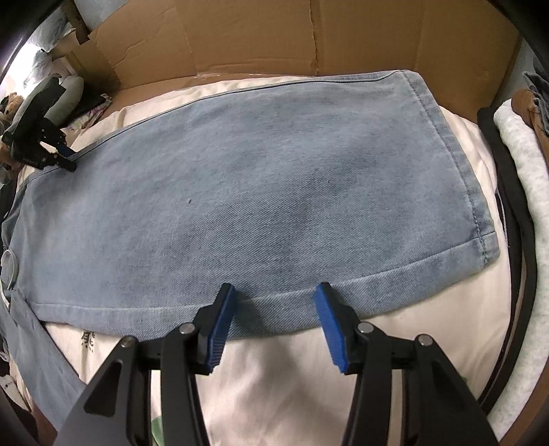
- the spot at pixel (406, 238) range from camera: 12 cm
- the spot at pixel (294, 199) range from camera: 13 cm
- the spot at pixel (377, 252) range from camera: 12 cm
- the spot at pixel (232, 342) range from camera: 11 cm
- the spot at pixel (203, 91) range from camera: 19 cm
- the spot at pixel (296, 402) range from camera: 10 cm
